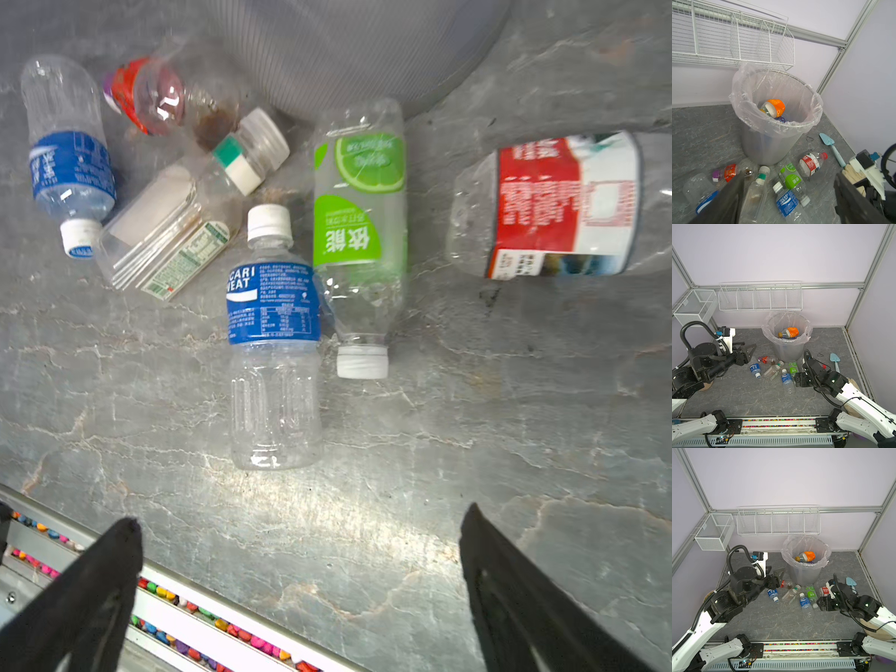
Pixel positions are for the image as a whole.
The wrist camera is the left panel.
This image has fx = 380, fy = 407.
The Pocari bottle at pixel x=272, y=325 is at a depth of twenty-three centimetres.
